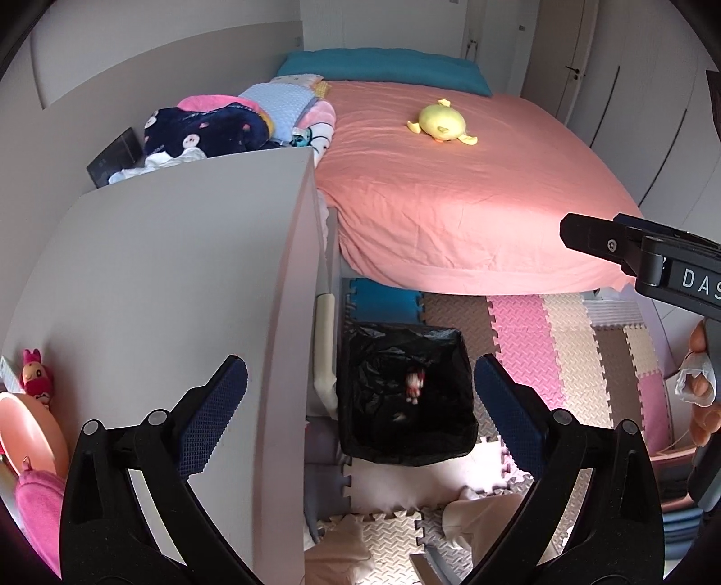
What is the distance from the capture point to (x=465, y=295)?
1067 millimetres

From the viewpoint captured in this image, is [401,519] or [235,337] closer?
[235,337]

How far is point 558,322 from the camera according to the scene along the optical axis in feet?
3.286

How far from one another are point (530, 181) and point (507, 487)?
1067 millimetres

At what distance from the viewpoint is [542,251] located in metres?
0.820

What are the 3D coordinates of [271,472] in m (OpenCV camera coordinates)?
(-0.060, 0.121, 0.146)

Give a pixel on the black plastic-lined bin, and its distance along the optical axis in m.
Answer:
(406, 396), 0.767 m

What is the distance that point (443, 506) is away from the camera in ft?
2.088

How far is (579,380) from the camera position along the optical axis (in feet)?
2.760

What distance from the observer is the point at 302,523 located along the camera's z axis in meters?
0.218

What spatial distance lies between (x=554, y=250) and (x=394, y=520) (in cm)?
103.1

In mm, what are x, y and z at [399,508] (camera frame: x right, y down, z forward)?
(113, 668, 641)

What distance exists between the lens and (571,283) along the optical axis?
94.3cm

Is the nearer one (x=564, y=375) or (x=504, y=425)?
(x=504, y=425)

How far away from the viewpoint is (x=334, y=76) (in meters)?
1.356

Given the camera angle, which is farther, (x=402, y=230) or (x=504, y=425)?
(x=402, y=230)

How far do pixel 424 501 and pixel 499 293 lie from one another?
0.805 m

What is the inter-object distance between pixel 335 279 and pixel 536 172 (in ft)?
2.848

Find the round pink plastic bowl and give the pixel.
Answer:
[23, 428]
